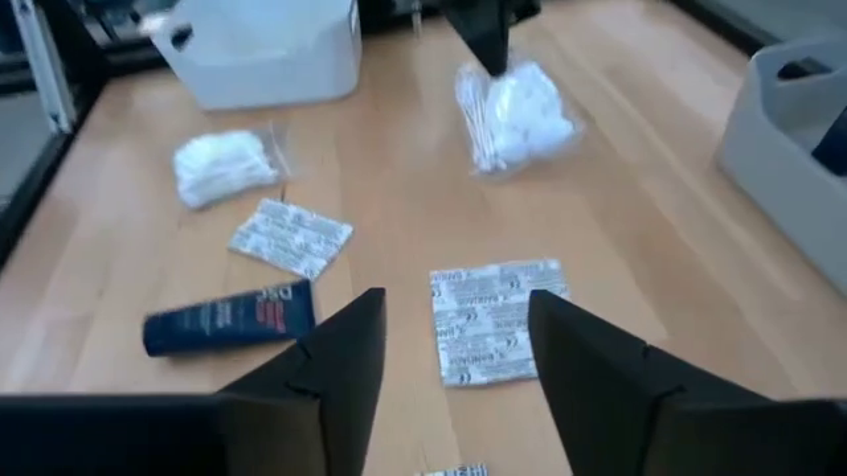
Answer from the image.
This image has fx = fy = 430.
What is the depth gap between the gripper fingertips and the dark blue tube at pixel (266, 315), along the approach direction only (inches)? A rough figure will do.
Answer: 6 inches.
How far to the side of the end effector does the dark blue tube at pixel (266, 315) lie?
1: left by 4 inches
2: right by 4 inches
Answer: 1
